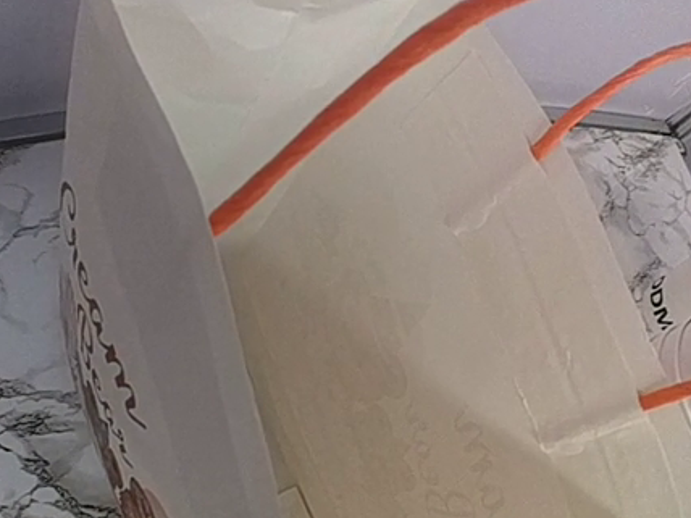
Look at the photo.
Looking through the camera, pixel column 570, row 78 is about 566 mm away.
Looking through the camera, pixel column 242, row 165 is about 242 mm away.
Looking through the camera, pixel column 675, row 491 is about 167 mm away.
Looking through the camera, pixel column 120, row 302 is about 124 mm away.
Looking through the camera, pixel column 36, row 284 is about 328 mm away.
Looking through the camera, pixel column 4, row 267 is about 324 mm away.
